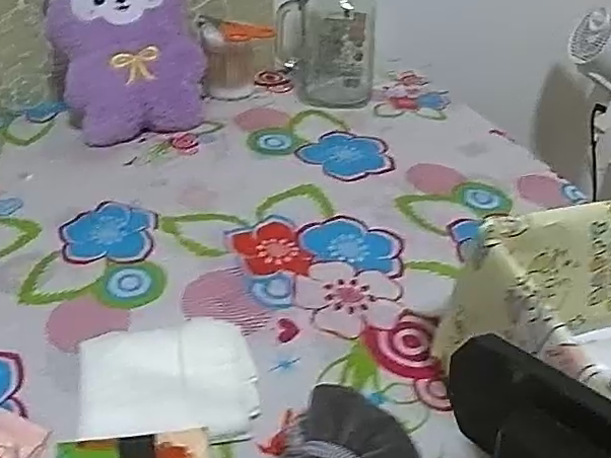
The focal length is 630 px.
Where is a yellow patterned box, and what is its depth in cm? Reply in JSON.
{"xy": [572, 247], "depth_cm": 28.2}
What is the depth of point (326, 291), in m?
0.389
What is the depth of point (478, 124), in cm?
58.5
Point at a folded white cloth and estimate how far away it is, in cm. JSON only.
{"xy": [168, 377], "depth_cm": 30.7}
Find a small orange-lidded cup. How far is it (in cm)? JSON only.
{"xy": [233, 58], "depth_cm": 62.6}
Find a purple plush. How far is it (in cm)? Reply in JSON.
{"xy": [124, 43], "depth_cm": 55.0}
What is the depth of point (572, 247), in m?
0.282
